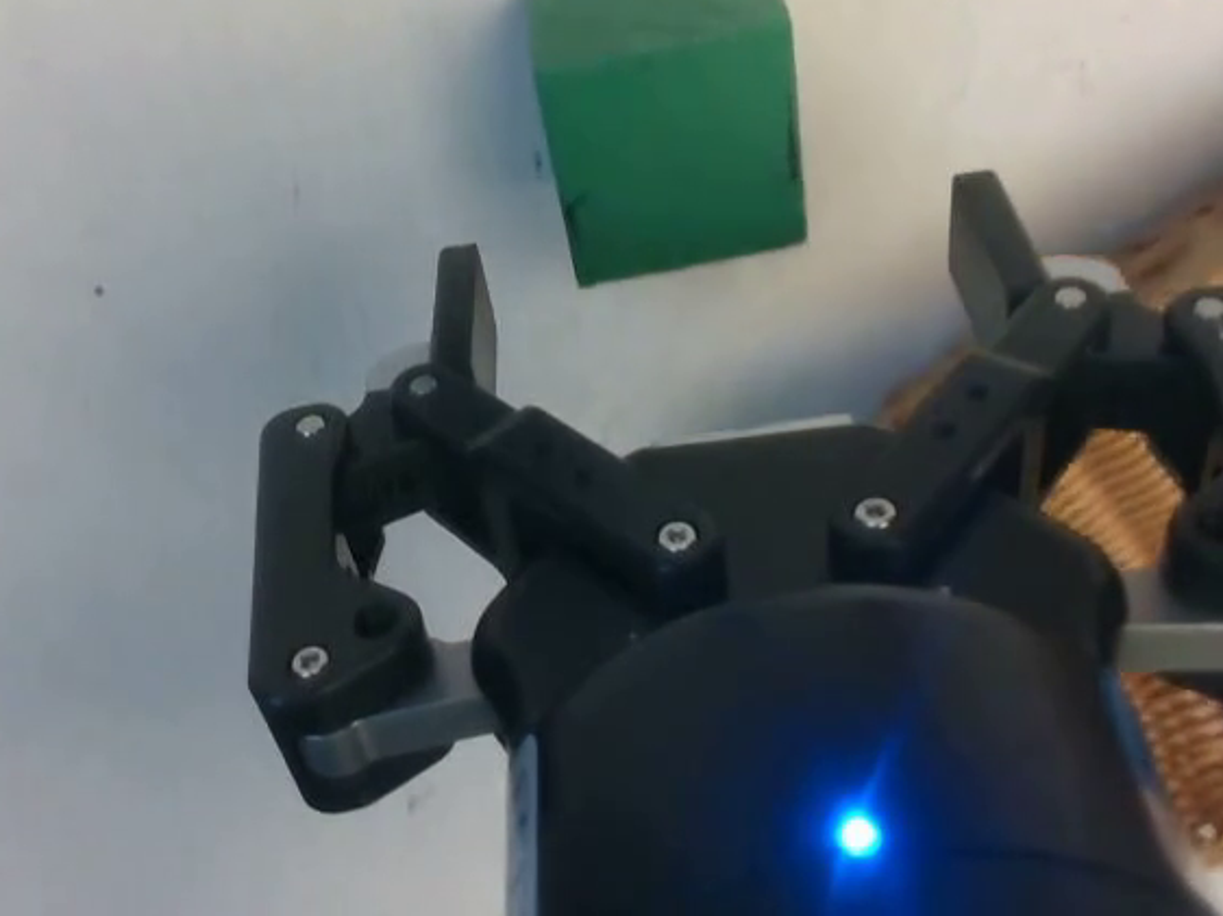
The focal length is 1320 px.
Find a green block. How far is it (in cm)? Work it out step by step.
Pixel: (662, 44)
Edge pixels: (547, 132), (792, 79)
Span in the image = √((792 − 547)² + (132 − 79)²) = 251 px
Actual span ≈ 4.7 cm
Depth = focal length × actual span ÷ span in the image = 1320 × 4.7 ÷ 251 = 24.7 cm
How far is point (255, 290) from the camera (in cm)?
33.3
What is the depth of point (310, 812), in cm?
46.7
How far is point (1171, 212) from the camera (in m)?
0.330
